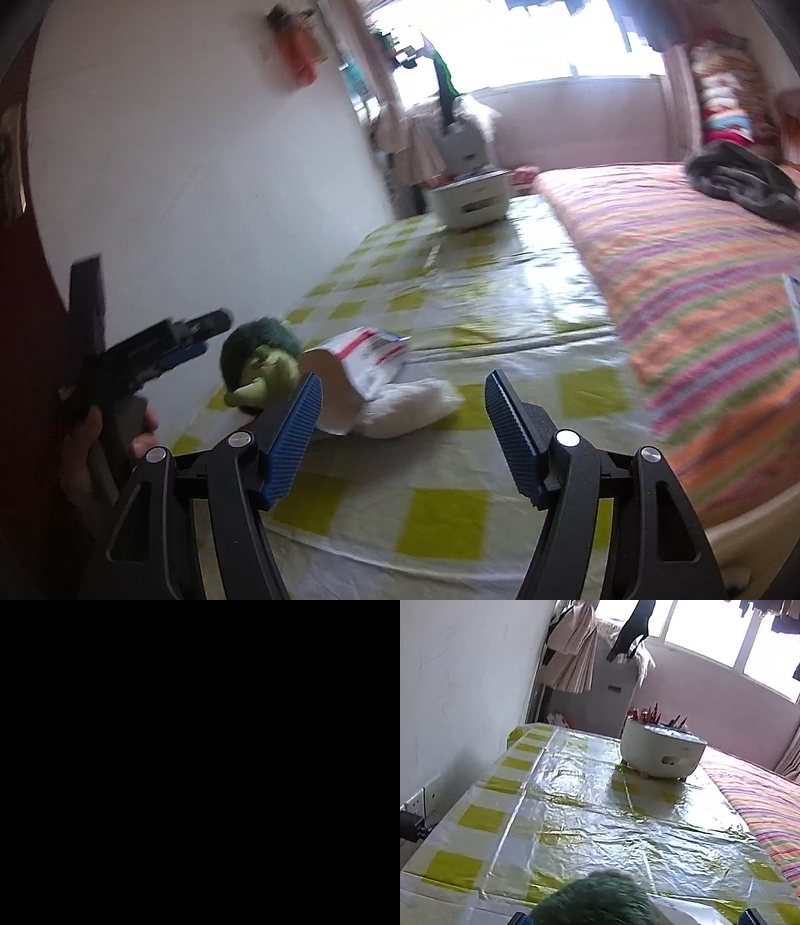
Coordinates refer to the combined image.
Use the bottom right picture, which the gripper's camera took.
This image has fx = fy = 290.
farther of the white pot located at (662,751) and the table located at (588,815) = white pot
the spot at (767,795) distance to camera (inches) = 35
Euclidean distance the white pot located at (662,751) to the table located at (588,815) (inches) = 12
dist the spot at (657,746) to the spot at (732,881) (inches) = 15
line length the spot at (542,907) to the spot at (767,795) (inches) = 38
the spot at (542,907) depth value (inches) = 5
